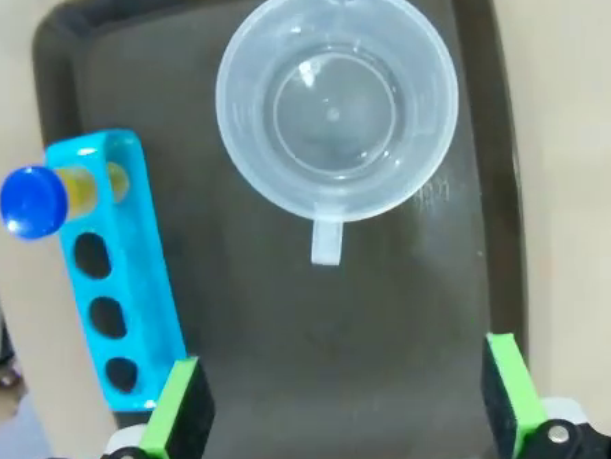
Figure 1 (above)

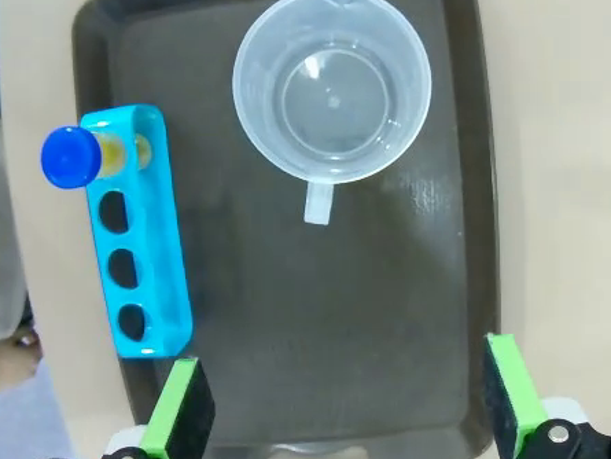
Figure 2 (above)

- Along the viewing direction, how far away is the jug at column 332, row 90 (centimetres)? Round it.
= 34
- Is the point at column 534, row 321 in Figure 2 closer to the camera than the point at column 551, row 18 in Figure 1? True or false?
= false
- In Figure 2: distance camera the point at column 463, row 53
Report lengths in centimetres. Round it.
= 32
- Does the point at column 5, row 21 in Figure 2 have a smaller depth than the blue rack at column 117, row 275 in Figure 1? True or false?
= false
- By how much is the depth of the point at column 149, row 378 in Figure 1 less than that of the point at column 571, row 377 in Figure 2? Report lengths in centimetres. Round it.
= 9
